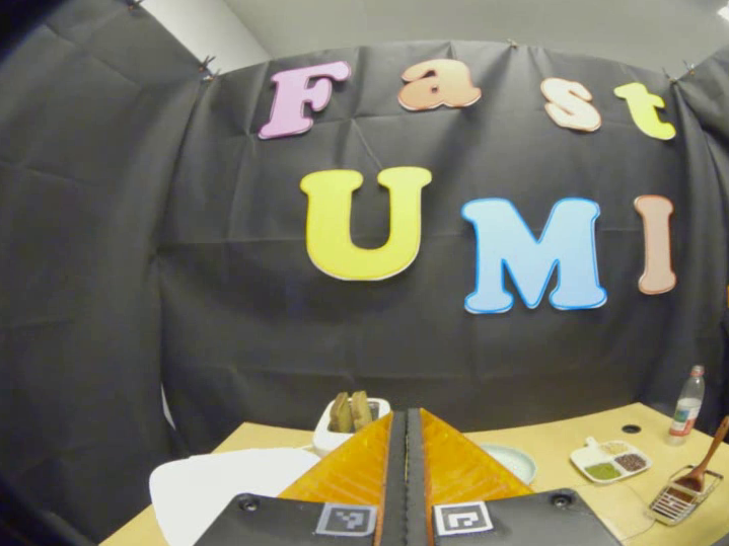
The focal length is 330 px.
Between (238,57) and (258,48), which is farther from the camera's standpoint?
(258,48)

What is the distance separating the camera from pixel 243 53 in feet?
5.65

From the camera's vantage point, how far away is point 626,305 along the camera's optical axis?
661 mm

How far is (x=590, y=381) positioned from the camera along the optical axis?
0.68m

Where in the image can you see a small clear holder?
(681, 500)

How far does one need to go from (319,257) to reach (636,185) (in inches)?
37.44

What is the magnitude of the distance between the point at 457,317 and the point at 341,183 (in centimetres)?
50.7

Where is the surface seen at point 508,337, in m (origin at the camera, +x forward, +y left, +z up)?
(0.740, -0.358, -0.186)

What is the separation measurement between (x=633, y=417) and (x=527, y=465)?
0.40m

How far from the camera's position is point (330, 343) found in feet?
2.70

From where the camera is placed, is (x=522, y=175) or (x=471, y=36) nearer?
(x=522, y=175)

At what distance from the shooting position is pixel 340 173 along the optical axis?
0.86 metres

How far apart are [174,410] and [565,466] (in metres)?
1.15

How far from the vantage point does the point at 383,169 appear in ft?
2.78

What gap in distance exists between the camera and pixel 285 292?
0.85 m

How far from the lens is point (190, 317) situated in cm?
88.3

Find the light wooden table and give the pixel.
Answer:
[562, 440]

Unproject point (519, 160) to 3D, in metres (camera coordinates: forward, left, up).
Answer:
(0.768, -0.419, 0.356)

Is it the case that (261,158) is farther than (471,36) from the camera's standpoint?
No
